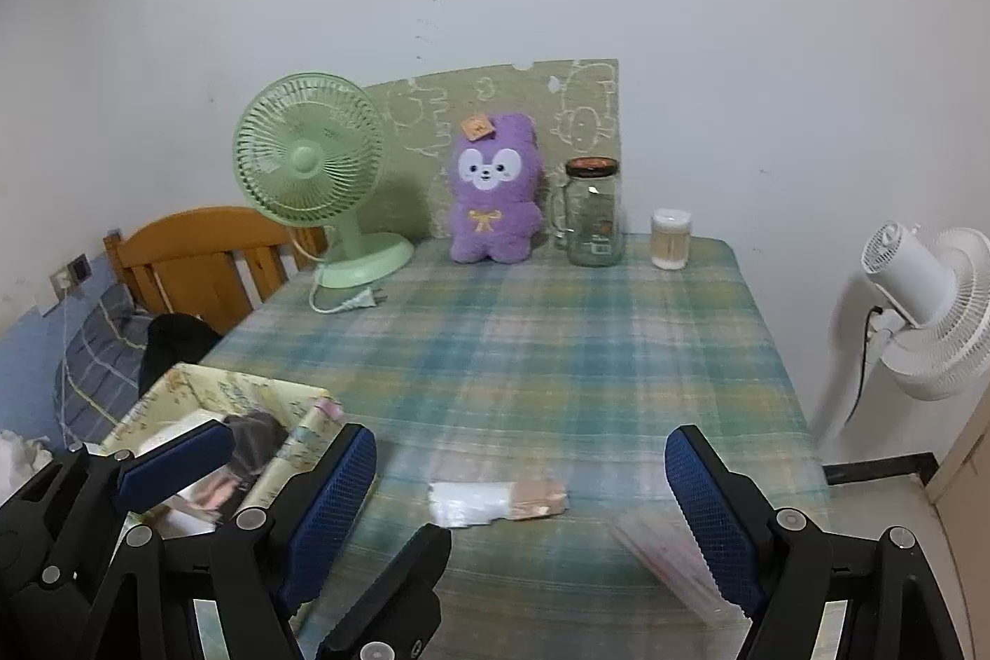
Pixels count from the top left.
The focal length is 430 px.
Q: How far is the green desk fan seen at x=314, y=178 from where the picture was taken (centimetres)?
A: 49.5 cm
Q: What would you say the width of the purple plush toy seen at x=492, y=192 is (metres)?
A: 0.129 m
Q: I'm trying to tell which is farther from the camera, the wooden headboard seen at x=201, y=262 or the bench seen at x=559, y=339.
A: the wooden headboard
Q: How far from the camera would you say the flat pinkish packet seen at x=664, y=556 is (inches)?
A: 9.4 in
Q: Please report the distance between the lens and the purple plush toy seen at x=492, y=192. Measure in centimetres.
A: 58.3 cm
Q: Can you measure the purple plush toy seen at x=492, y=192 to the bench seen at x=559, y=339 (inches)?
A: 9.7 in
